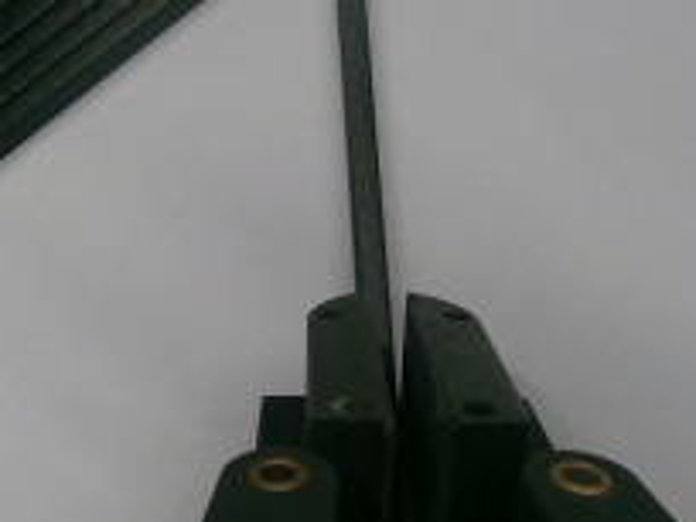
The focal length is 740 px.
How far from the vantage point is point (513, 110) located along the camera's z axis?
14.4cm

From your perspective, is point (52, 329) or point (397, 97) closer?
point (52, 329)

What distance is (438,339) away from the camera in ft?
0.293

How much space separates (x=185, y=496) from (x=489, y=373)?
0.053m

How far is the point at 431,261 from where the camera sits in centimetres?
12.7

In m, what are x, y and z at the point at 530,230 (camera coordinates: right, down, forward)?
(0.031, -0.005, 0.131)

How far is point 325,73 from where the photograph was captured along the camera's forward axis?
0.149 metres

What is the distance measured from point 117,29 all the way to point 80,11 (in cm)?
1.0

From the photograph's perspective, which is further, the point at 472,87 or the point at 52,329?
the point at 472,87

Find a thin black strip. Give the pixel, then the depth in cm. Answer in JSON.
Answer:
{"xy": [363, 131], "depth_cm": 13.9}

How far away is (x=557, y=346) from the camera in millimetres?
120

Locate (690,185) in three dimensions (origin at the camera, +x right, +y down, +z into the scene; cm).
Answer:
(6.1, -1.3, 13.6)

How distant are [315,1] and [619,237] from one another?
0.079m

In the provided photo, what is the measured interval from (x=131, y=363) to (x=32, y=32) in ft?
0.247

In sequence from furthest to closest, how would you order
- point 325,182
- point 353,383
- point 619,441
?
point 325,182 > point 619,441 > point 353,383

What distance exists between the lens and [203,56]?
0.151 meters

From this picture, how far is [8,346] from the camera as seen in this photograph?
0.391 ft

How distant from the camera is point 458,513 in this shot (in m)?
0.074
